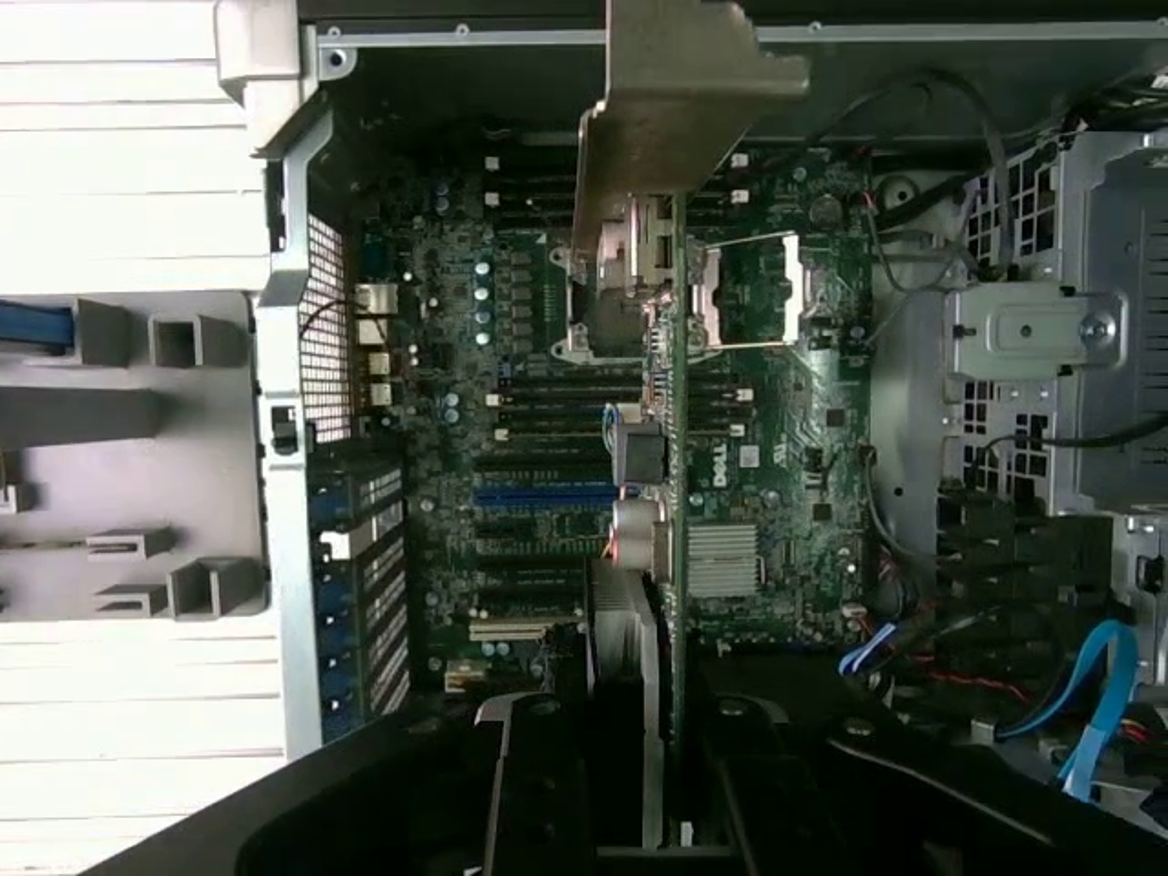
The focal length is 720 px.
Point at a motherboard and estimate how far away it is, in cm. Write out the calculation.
Location: (497, 415)
Endpoints: (386, 425), (866, 415)
Size in pixels = √((866 − 386)² + (425 − 415)²) = 480 px
True size ≈ 29.4 cm
Distance from the camera = focal length × true size ÷ size in pixels = 720 × 29.4 ÷ 480 = 44.1 cm
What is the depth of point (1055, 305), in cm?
35.8
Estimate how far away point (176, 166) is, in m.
0.45
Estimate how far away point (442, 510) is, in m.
0.44
